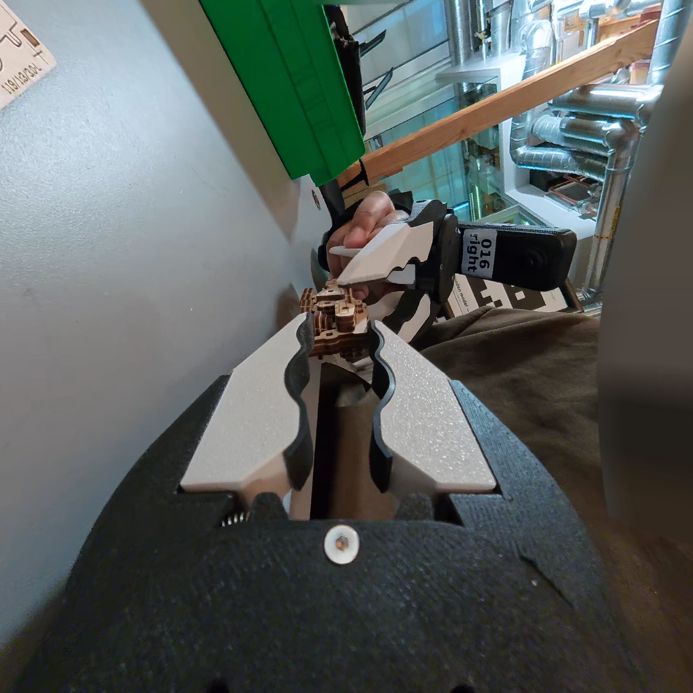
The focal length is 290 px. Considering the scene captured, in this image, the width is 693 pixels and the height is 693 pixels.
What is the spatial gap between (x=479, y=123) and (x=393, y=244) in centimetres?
294.2

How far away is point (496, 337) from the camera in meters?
0.345

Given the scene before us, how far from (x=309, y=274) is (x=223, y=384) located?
270 millimetres

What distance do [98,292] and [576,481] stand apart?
1.000 feet

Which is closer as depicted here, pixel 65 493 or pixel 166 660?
pixel 166 660

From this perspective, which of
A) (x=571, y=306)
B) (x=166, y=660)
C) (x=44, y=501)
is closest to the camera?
(x=166, y=660)

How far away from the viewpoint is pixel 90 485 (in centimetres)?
8.4

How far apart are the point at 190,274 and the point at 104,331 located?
2.28 inches

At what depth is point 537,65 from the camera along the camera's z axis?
2.865m

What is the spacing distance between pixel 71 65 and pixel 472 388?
352 millimetres

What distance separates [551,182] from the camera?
11.438 feet

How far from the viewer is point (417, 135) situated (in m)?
2.373

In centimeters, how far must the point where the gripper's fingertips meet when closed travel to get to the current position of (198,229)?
10.1

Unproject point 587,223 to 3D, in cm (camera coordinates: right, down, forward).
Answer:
(231.3, -117.5, 278.7)

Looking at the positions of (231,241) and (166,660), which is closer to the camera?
(166,660)

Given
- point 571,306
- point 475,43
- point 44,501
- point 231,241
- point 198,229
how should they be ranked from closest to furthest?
point 44,501 < point 198,229 < point 231,241 < point 571,306 < point 475,43

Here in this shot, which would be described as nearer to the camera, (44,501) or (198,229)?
(44,501)

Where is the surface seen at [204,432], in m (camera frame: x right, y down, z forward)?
(-0.036, 0.022, 0.075)

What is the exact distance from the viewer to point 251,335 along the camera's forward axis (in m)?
0.185

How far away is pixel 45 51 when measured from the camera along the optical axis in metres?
0.106

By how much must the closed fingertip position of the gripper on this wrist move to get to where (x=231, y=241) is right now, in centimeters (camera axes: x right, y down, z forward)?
(-7.8, -5.7, 4.4)

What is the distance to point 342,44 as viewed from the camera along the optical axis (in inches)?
46.86

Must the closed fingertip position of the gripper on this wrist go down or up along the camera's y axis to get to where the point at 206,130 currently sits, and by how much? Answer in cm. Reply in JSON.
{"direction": "up", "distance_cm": 14.0}

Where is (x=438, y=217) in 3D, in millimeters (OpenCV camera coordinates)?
(67, -94, 211)

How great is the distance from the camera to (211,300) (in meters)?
0.160

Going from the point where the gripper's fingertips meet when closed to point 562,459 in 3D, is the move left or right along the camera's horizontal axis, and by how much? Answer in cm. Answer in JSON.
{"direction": "right", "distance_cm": 17.0}

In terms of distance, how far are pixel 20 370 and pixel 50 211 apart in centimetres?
5.5
